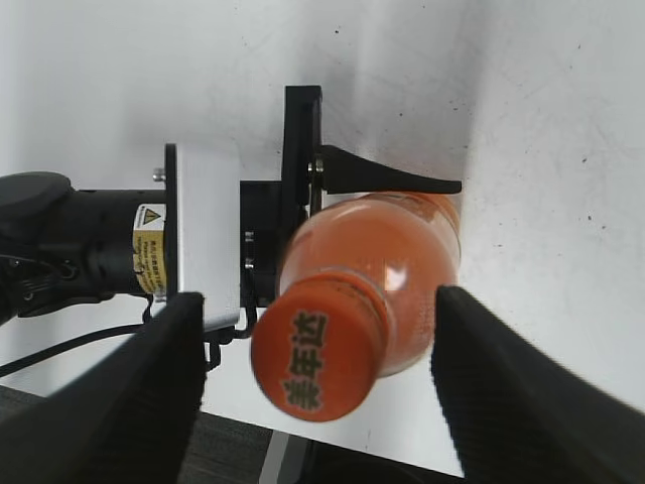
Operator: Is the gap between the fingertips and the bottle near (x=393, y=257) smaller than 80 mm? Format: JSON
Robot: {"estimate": true}
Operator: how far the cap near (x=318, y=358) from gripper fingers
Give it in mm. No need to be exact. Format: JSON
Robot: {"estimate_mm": 15}
